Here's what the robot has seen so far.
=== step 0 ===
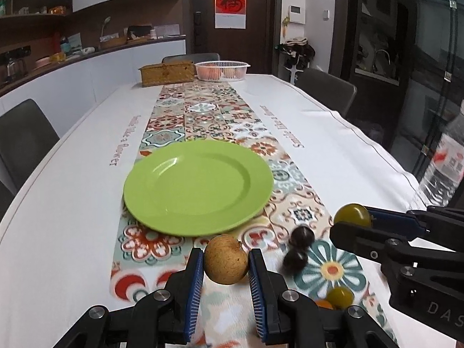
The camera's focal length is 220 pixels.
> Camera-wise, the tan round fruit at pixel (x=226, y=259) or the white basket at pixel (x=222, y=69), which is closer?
The tan round fruit
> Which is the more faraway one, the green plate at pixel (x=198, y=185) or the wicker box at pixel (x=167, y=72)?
The wicker box
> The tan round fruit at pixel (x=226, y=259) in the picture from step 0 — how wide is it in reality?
0.023 metres
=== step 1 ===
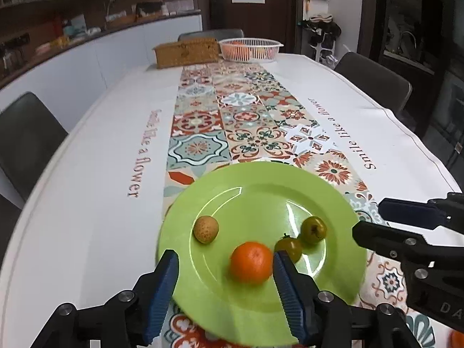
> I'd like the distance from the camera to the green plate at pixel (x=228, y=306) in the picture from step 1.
0.177 metres
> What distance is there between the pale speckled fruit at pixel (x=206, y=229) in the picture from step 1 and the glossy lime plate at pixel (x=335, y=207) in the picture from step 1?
0.152 metres
